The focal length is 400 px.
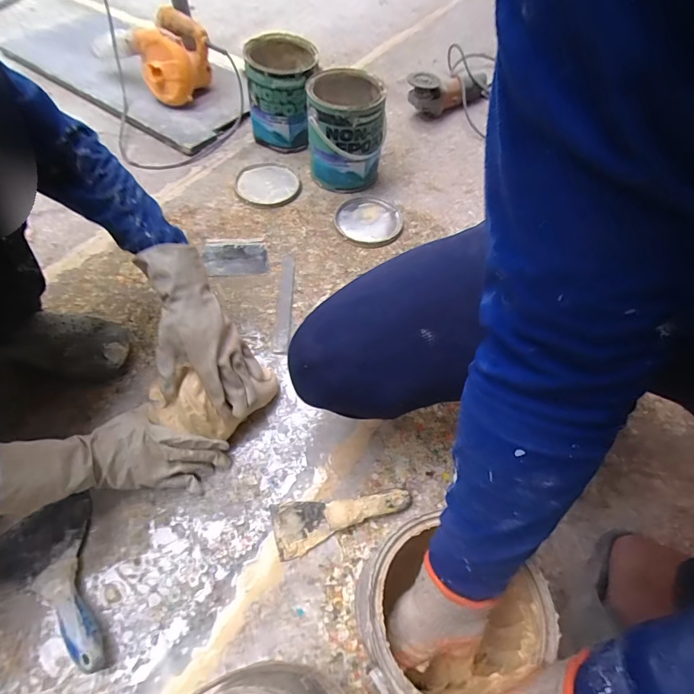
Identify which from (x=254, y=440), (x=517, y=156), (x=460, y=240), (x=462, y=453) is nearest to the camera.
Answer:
(x=517, y=156)

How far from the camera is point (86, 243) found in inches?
34.73

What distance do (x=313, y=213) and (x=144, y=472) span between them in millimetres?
644

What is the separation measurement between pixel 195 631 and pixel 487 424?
0.47m

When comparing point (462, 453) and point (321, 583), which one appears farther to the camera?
point (321, 583)

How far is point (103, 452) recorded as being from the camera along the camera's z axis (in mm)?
539

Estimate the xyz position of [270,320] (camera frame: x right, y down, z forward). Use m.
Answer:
(-0.144, -0.050, 0.756)

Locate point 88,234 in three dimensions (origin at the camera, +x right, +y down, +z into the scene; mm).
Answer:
(-576, -250, 896)

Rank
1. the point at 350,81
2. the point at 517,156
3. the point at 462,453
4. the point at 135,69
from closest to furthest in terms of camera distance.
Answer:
the point at 517,156, the point at 462,453, the point at 350,81, the point at 135,69

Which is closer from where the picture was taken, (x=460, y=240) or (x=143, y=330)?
(x=460, y=240)

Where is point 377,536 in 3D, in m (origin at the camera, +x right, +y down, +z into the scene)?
(0.043, 0.265, 0.562)

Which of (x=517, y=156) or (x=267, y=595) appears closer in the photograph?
(x=517, y=156)

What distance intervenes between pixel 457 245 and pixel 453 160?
2.537 ft

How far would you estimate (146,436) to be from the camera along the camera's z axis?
557mm

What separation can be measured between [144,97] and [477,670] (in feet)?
5.43

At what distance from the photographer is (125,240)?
594 mm

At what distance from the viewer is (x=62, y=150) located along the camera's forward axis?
21.13 inches

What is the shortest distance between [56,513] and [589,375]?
684mm

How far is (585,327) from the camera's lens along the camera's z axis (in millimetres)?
203

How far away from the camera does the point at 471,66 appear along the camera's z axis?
1.41 meters

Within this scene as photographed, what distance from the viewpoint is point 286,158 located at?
105.2 cm

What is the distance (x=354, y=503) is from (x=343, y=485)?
0.131 ft

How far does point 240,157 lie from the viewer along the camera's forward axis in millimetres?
1054
